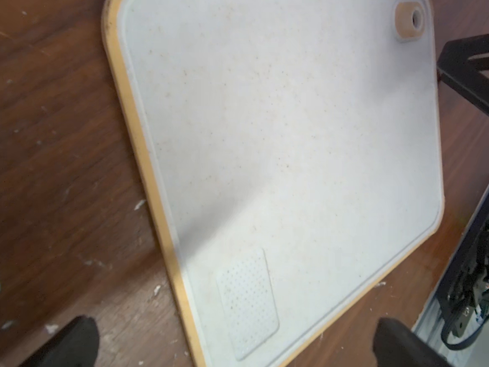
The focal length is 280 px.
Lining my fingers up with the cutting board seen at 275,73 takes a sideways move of 0.021 m right.
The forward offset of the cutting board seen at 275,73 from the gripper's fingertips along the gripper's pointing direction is 0.092 m.
